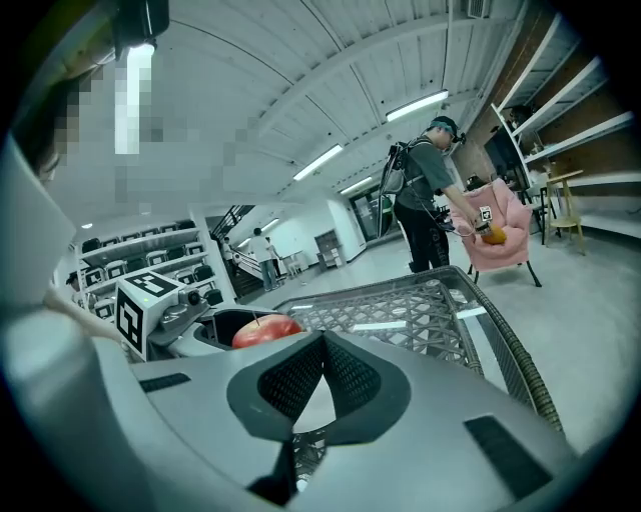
> Please report the distance between the lens and the distant person near (x=426, y=190). Use m.
0.93
> The point at (x=278, y=156) and the point at (x=369, y=153): which is further from the camera?
point at (x=369, y=153)
> I'd like the distance from the camera to the point at (x=287, y=240). Use m.
5.34
> camera to the point at (x=449, y=290) distance pls
Use m.
0.24
> At what distance from the camera does the point at (x=356, y=188) appear? Use m.
5.25
> Which is closer: the point at (x=323, y=189), the point at (x=333, y=296)?
point at (x=333, y=296)
